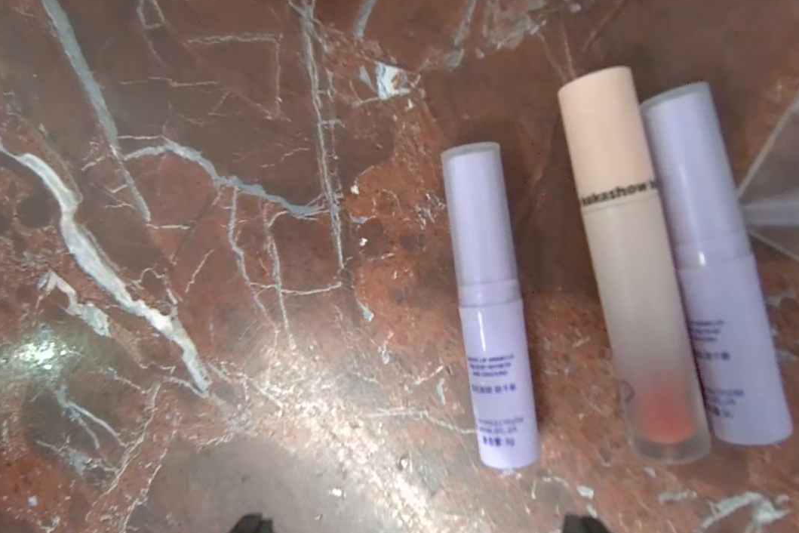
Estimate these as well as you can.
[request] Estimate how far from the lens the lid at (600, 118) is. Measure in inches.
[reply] It's 4.9 in away.
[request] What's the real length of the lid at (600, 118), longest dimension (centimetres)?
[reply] Somewhere around 2.7 cm.
